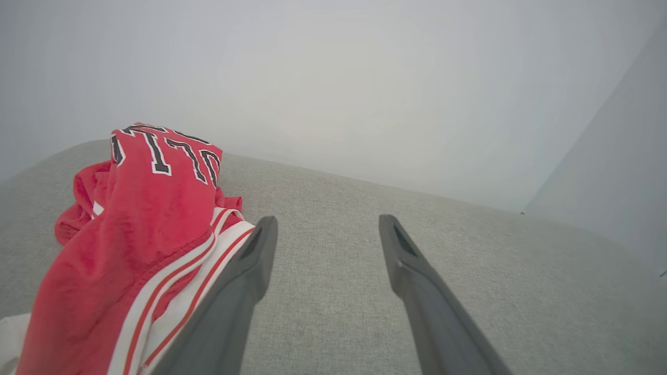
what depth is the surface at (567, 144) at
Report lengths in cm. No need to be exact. 61
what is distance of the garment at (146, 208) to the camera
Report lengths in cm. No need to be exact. 17
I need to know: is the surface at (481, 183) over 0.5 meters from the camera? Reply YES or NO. YES
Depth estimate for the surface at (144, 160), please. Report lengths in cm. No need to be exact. 19
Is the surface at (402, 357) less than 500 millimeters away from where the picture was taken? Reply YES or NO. YES
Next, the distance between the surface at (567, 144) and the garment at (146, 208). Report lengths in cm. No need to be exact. 84
